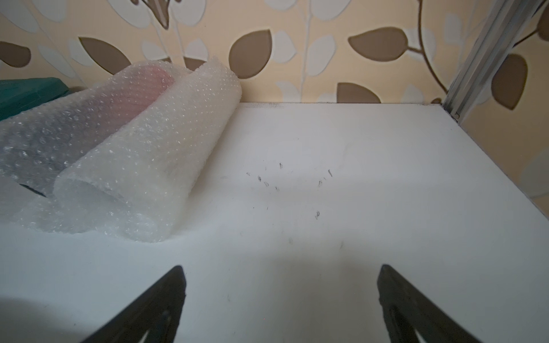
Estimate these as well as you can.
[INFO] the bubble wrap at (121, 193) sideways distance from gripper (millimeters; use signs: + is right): -138
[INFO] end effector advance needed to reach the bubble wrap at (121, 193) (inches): 3
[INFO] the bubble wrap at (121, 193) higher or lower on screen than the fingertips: higher
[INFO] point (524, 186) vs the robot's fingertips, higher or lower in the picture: higher
